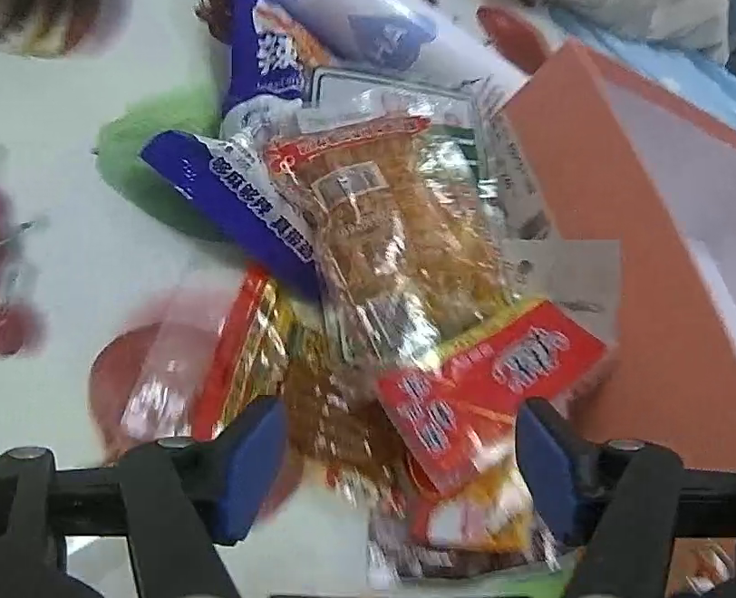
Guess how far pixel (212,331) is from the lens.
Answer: 26.0 cm
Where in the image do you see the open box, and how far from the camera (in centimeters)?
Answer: (721,229), 56.0 cm
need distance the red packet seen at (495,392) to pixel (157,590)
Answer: 23.2 cm
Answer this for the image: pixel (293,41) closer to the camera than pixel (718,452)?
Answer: no
